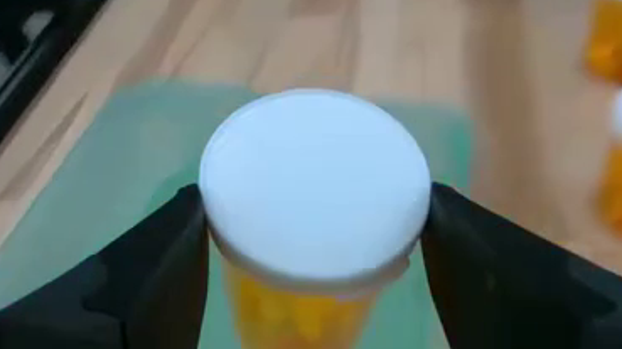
Q1. Distance between end-effector fingertips and the white cap at pixel column 314, row 182 (centimeters)? Round it.
A1. 1

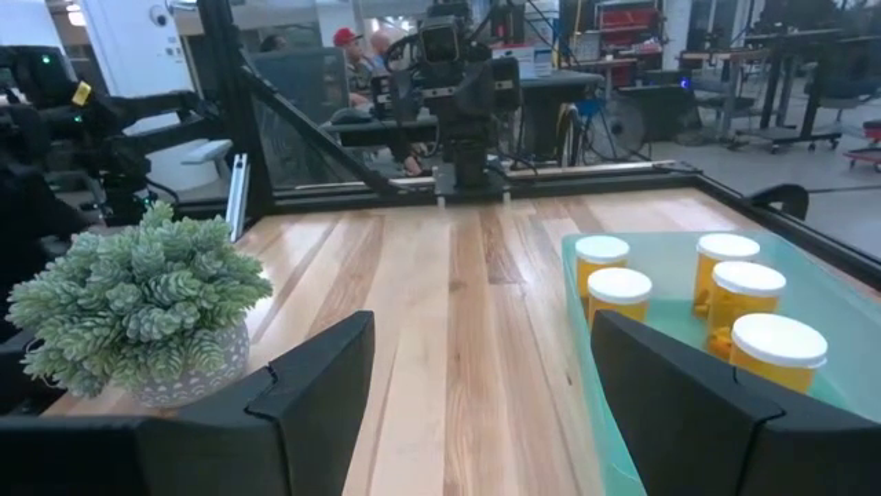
Q2. Distance between end-effector fingertips and the white cap at pixel column 781, row 342 (centimeters)? Round it.
A2. 24

